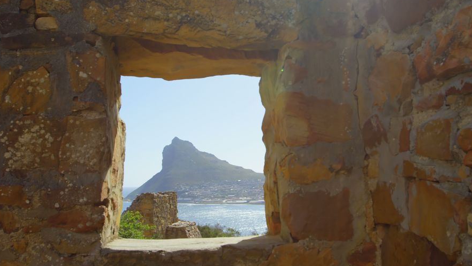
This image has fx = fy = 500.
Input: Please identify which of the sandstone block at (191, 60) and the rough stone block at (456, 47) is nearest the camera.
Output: The rough stone block.
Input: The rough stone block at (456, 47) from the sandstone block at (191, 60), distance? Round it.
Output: ~1.3 m.
